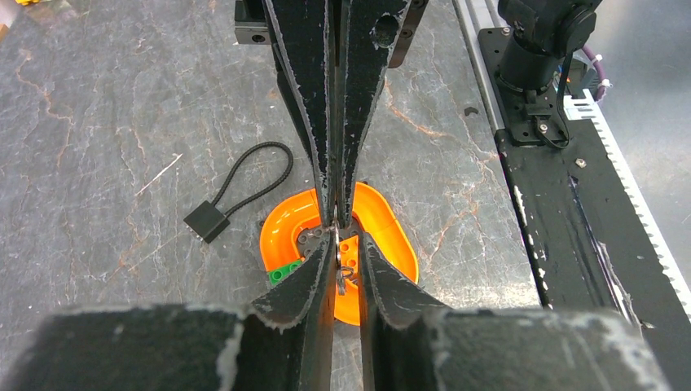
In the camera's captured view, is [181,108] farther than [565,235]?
Yes

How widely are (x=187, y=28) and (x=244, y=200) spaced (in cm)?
33.5

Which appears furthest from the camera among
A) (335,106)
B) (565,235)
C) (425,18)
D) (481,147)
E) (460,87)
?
(425,18)

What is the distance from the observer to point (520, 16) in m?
0.351

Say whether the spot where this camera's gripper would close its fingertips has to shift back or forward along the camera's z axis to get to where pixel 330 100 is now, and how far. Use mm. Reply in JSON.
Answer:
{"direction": "back", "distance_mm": 29}

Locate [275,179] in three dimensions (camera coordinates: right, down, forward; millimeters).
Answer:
(-85, -19, 394)

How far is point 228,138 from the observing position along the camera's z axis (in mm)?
425

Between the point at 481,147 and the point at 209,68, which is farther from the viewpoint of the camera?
the point at 209,68

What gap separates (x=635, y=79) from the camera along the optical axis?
17.34 inches

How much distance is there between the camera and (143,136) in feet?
1.420

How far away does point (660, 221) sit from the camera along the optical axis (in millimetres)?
347

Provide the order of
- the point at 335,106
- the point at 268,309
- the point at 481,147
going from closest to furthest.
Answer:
the point at 268,309, the point at 335,106, the point at 481,147

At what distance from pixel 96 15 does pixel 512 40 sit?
625mm

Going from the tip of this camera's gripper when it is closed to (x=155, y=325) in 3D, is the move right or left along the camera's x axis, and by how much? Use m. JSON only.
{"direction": "left", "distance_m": 0.017}

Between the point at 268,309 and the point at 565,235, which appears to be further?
the point at 565,235

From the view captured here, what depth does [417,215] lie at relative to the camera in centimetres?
36.5

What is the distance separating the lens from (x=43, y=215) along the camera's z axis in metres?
0.384

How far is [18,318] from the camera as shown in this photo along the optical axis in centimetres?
33.1

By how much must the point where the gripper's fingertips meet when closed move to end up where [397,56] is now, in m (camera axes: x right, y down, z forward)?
(0.023, -0.084, 0.014)

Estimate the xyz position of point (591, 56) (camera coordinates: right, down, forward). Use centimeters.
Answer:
(31.1, -18.1, 45.2)

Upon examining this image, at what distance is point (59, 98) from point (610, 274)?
684 mm

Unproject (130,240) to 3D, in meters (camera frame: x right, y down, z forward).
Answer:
(-0.230, 0.046, 0.365)

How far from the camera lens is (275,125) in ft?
1.419

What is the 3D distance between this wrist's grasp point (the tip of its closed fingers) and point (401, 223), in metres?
0.219

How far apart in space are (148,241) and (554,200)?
424mm

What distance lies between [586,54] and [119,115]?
61.7 centimetres

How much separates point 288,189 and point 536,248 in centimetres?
26.1
